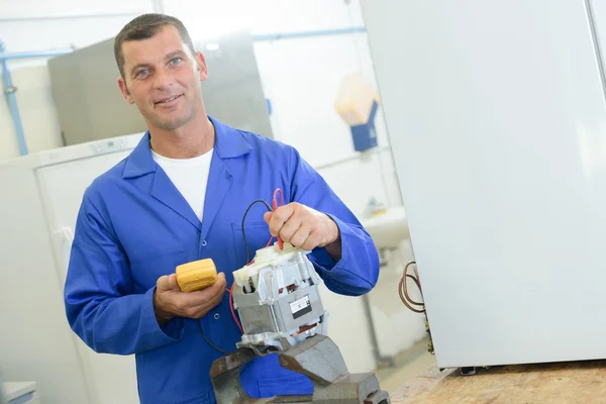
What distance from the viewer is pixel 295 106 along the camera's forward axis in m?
3.79

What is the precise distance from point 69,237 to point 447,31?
147 centimetres

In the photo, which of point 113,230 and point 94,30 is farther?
point 94,30

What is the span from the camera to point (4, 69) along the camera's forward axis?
8.56ft

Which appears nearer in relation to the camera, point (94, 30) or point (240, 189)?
point (240, 189)

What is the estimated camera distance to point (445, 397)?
1301 millimetres

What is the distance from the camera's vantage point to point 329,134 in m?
3.97

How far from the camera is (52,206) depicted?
224 centimetres

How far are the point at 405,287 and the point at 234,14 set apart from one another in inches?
96.6

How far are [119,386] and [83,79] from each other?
1114 millimetres

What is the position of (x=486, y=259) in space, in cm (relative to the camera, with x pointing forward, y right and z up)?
(132, 35, -11)

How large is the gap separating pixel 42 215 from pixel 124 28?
3.41ft

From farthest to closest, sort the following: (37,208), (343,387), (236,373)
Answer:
(37,208) → (236,373) → (343,387)

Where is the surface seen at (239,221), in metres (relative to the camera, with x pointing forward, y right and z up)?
(1.38, -0.13, -0.04)

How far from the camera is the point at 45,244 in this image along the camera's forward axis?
2.30 meters

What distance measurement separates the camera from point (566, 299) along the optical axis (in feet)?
4.11

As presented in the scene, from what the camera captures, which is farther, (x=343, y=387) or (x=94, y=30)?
(x=94, y=30)

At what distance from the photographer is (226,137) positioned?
4.86 feet

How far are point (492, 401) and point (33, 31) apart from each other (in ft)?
7.50

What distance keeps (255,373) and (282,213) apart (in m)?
0.42

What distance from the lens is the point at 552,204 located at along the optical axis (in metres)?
1.23

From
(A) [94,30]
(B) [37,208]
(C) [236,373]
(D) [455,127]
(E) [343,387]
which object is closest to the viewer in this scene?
(E) [343,387]

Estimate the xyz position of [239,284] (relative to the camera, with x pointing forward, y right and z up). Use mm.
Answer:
(1041, -95, -124)
